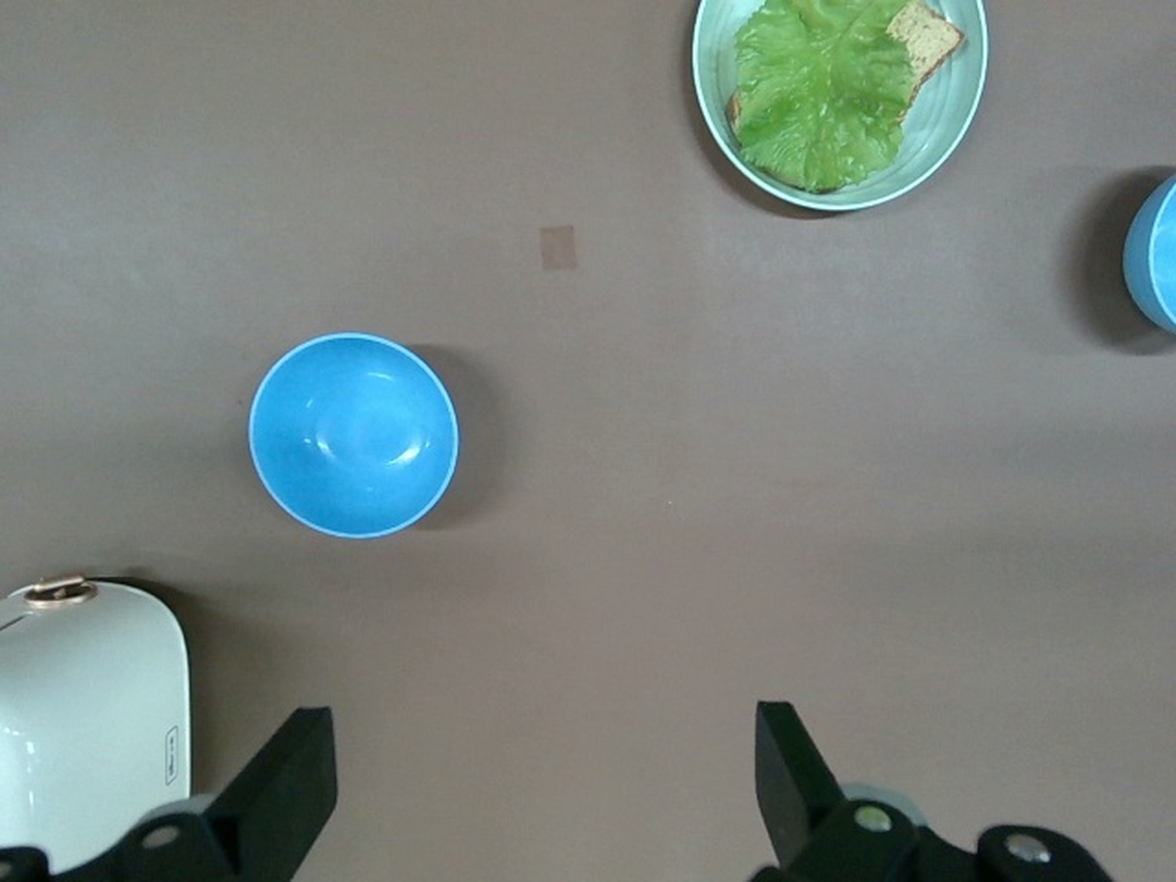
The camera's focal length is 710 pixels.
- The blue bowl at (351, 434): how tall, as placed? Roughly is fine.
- ~5 cm.
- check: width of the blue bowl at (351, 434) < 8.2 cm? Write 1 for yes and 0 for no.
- 0
